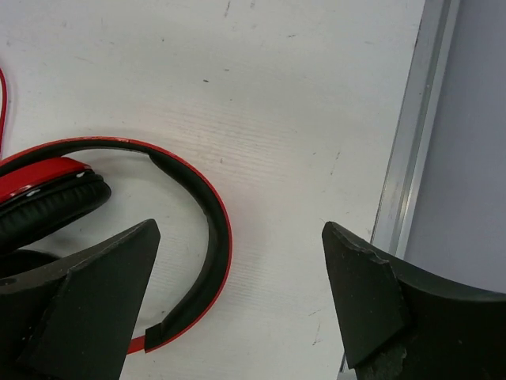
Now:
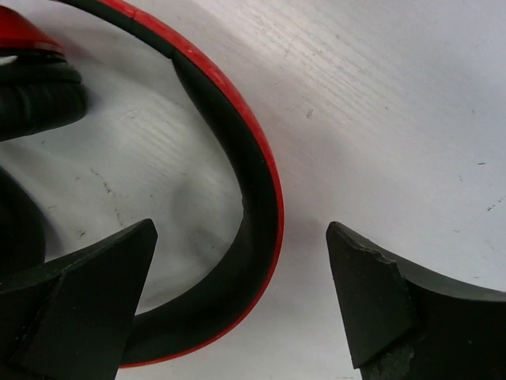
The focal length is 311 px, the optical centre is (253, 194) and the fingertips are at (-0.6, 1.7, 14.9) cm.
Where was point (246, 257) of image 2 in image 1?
[217, 245]
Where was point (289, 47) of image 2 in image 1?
[199, 134]
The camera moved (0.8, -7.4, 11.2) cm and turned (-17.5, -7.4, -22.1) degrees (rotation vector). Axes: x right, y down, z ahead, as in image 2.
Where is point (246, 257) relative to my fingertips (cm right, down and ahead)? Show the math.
In image 1: (217, 245)
Lens distortion: small
Without the rotation = (217, 245) rotated by (17.5, 7.4, 22.1) degrees = (258, 142)
Shift in y = 142 - 257 = -115 px
Pixels from centre = 142 - 194 = -52 px
Depth = (focal length * move down - pixels from centre * move ahead) / shift = (311 * (-7.4) - (-52) * 11.2) / (-115) = (-2301.4 - (-582.4)) / (-115) = -1719 / (-115) = 14.9 cm
Right of the camera = (x - centre x) * depth / focal length = (246 - 253) * 14.9 / 311 = -0.3 cm
Down from the camera = (y - centre y) * depth / focal length = (257 - 194) * 14.9 / 311 = 3.0 cm
From the fingertips = (right, down, depth) - fingertips = (-0.3, 3.0, 14.9) - (-0.6, 1.7, 14.9) = (0.3, 1.3, 0.0) cm
Between the fingers? yes
